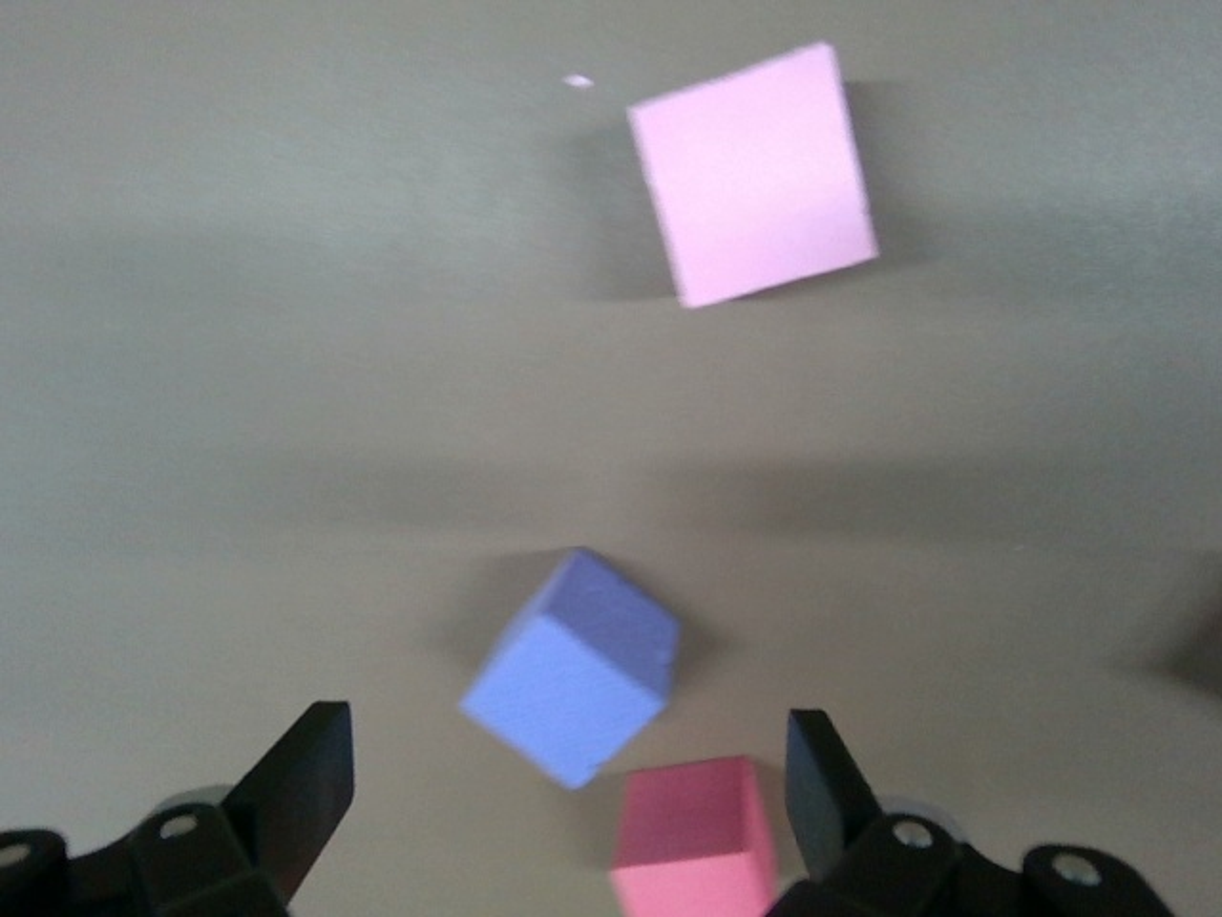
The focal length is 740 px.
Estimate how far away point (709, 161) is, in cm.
22.0
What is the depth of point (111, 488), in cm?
35.7
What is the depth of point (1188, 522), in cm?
29.3
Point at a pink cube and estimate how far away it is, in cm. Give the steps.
Position in the image: (755, 176)
Edge pixels: (729, 76), (786, 282)
Size in the image = √((786 - 729)² + (282 - 76)²) = 214 px
Actual size ≈ 6.1 cm
Distance = focal length · actual size / size in the image = 740 · 6.1 / 214 = 21.1 cm
